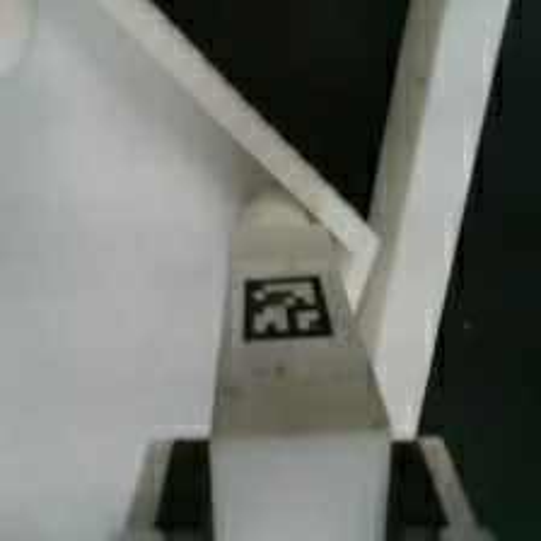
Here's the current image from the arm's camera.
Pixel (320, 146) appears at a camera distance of 15.0 cm.
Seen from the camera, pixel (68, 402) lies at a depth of 14.9 cm.
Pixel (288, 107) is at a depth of 14.7 cm.
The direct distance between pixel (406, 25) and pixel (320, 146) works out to 4.1 cm.
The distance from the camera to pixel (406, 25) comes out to 14.5 cm.
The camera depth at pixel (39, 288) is 15.0 cm.
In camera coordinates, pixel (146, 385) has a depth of 14.2 cm.
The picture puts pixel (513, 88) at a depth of 15.3 cm.
